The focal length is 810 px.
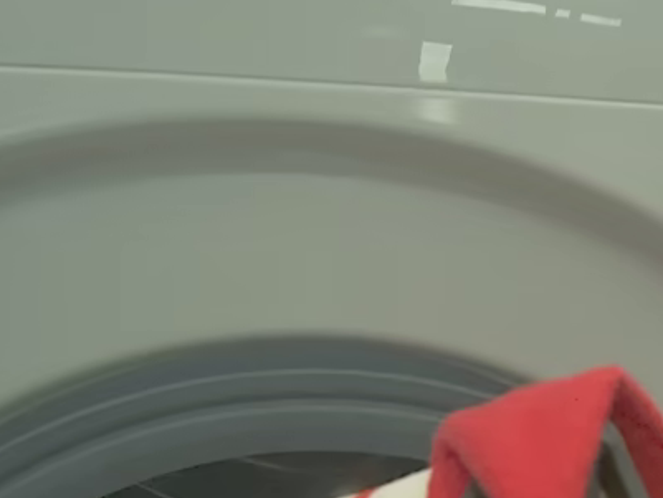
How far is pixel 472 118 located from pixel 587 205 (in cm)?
4.1

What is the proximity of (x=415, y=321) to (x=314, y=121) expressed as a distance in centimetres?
6.2

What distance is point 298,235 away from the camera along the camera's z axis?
0.770 ft

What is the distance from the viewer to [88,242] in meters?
0.23

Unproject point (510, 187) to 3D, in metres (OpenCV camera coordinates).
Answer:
(0.049, -0.017, 0.224)

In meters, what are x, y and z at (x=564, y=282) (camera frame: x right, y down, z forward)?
(0.068, 0.010, 0.231)

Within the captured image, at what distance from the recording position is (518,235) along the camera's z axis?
229 millimetres

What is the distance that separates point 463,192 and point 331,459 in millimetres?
88

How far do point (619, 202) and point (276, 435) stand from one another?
117mm

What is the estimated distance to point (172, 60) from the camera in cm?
22.3

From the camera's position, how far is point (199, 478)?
0.24 meters

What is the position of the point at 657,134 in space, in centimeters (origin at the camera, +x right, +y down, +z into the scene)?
(9.0, -3.3, 21.6)

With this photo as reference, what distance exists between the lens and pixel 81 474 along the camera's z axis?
240 millimetres

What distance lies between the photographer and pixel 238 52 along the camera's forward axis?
0.728ft

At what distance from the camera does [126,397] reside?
0.780 feet

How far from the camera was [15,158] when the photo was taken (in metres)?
0.23

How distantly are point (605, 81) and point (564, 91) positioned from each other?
0.01 metres

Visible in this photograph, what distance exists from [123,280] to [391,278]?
0.07 m
